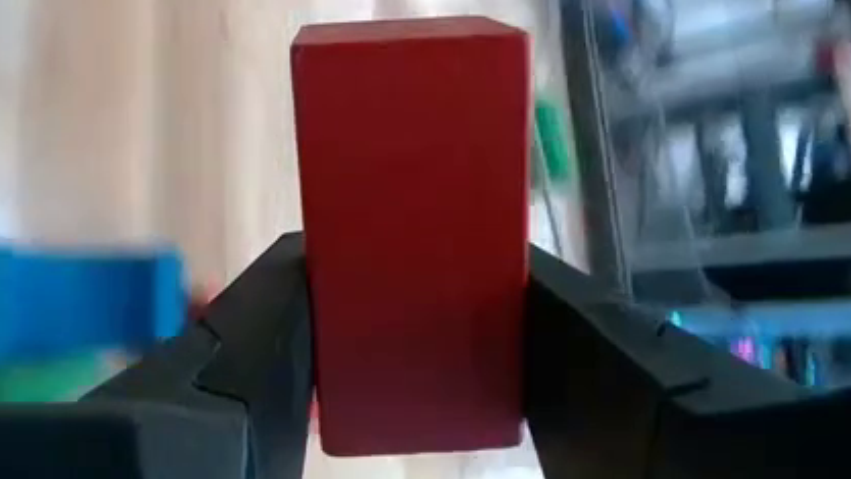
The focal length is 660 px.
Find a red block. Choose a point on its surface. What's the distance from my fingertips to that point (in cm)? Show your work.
Where the fingertips would meet: at (419, 263), depth ≈ 10.9 cm
Red block: at (409, 86), depth ≈ 8.1 cm
Forward = object depth − fingertip depth = 8.1 − 10.9 = -2.8 cm
Right of the fingertips ≈ -0.4 cm
Down from the fingertips ≈ -2.6 cm
Straight-line distance = √(forward² + right² + down²) = √((-2.8)² + (-0.4)² + (-2.6)²) = 3.8 cm
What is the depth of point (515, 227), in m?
0.09
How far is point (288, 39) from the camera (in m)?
0.31
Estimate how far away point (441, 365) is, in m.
0.09
